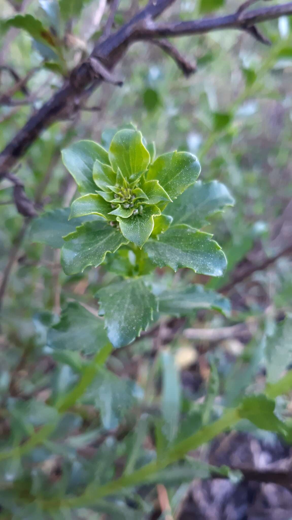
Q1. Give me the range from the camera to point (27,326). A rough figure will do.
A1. 9 in

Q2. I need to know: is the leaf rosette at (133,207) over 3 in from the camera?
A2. yes

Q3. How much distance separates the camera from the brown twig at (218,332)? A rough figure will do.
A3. 12 in

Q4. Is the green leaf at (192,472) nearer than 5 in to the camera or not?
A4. no

